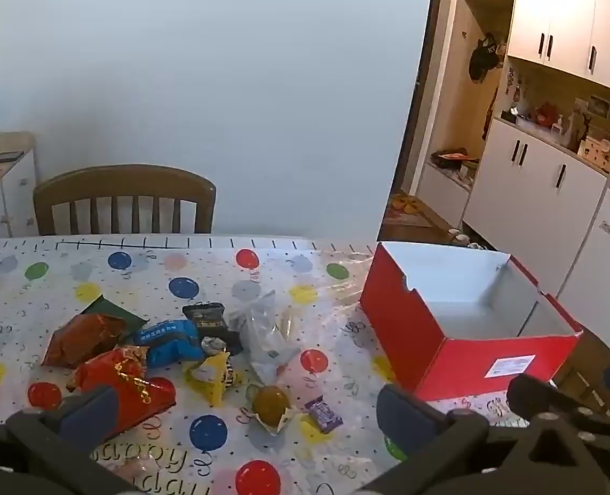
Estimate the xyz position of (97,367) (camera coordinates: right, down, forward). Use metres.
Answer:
(-0.194, 0.111, 0.326)

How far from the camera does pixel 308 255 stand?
708 millimetres

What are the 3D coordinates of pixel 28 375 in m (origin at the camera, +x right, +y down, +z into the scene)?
(-0.310, 0.138, 0.353)

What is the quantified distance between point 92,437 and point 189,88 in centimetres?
120.9

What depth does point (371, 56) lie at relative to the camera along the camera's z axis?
1246 mm

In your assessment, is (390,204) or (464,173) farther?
(390,204)

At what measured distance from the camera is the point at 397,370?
0.482m

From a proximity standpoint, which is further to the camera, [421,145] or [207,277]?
[421,145]

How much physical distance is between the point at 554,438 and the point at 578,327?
21.09 inches

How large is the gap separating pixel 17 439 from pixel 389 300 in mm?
496

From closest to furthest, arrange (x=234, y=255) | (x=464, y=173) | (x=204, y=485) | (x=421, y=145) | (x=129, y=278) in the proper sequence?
(x=204, y=485) < (x=129, y=278) < (x=234, y=255) < (x=464, y=173) < (x=421, y=145)

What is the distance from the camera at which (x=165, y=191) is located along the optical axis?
90.9 centimetres

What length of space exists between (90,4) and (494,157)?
241.0 cm

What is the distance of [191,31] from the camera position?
3.423 feet

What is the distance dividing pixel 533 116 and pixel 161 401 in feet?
9.409

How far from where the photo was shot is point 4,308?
43.7 cm

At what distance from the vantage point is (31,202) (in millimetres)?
1008

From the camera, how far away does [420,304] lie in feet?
1.483

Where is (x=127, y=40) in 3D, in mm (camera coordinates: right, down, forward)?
(-500, -640, 993)

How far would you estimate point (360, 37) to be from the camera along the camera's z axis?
119.9 cm

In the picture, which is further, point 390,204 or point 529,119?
point 390,204

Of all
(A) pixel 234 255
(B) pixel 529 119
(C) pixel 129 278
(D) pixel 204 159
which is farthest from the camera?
(B) pixel 529 119

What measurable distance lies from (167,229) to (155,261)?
405 millimetres
